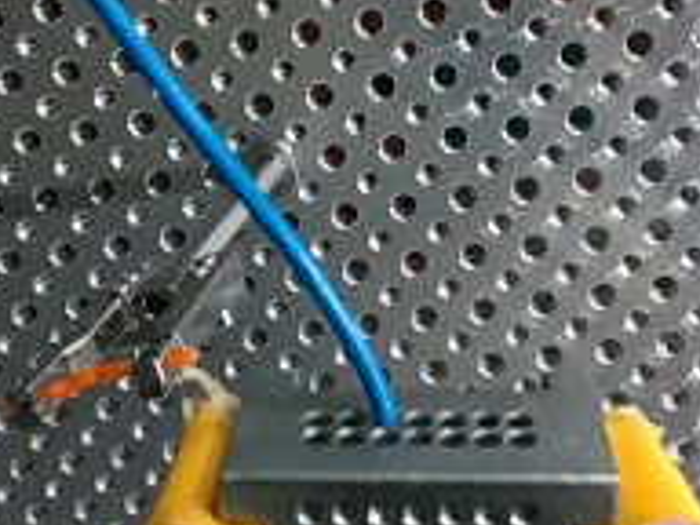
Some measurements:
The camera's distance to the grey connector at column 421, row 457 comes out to 10.3 centimetres.
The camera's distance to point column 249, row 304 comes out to 37.0 centimetres.
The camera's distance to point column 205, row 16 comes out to 34.3 centimetres.
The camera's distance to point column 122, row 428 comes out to 40.0 centimetres.
